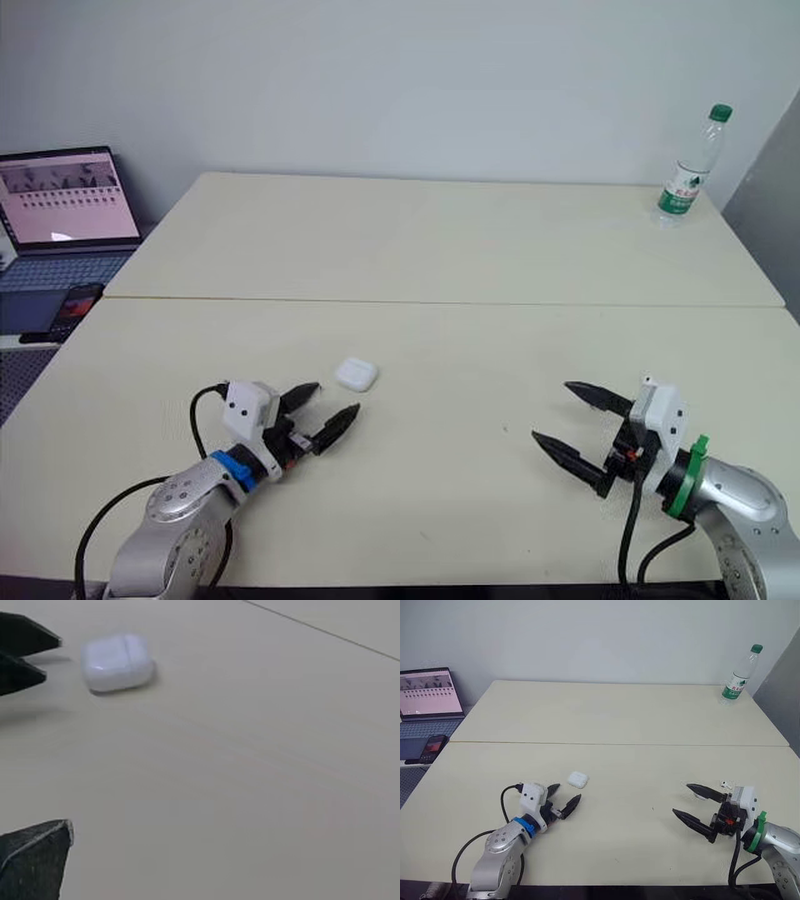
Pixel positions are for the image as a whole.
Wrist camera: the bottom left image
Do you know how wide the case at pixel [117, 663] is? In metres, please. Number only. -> 0.044
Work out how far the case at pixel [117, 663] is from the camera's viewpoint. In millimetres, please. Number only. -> 344
